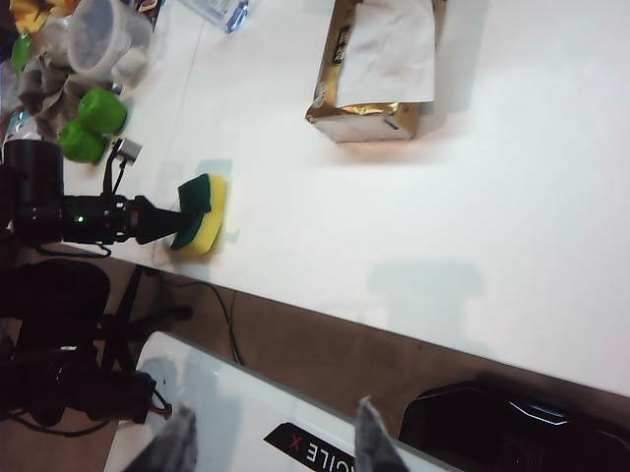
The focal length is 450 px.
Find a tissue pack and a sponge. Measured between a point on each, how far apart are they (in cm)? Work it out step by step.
Tissue pack: pixel (375, 120), depth ≈ 39.5 cm
Sponge: pixel (202, 194), depth ≈ 58.3 cm
Gap in the image plane ≈ 20.8 cm
Depth gap = 58.3 - 39.5 = 18.8 cm
Distance = √(gap in the image plane² + depth gap²) = √(20.8² + 18.8²) = 28.0 cm
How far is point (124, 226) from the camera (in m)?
0.537
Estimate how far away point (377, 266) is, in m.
0.410
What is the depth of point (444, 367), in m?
1.157
